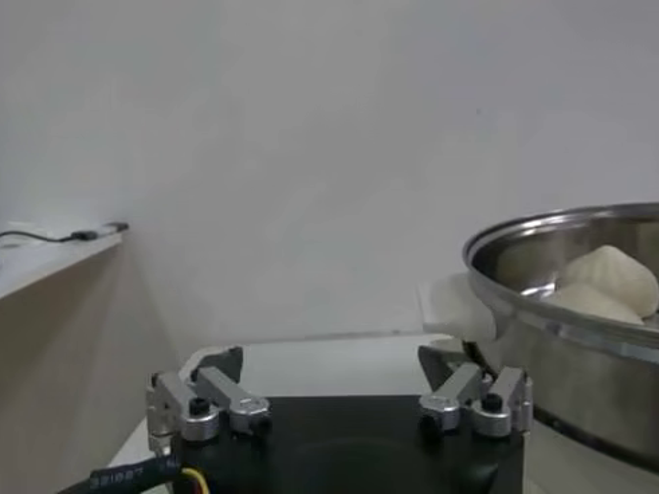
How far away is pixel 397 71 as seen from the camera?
606 mm

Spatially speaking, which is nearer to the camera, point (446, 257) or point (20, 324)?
point (446, 257)

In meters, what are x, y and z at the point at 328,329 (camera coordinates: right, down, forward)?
(-0.003, 0.133, 0.714)

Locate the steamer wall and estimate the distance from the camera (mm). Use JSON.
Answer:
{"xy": [627, 396], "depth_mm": 214}

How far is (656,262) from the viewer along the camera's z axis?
41.4 cm

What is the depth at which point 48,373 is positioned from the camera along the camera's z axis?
0.796m

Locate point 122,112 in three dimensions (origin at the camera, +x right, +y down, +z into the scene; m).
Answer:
(-0.319, -0.207, 0.663)

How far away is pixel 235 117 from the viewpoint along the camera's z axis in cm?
64.7

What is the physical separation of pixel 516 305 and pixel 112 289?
681 mm

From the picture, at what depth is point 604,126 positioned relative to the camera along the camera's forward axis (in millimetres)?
596

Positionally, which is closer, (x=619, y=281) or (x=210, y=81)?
(x=619, y=281)

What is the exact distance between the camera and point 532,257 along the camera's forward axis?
41.5 cm

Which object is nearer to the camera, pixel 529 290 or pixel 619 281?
pixel 619 281

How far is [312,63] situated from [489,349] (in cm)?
47.0

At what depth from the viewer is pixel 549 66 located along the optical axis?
0.584 metres

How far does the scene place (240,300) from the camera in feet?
2.355

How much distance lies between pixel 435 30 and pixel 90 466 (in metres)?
0.978

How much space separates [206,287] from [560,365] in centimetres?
58.0
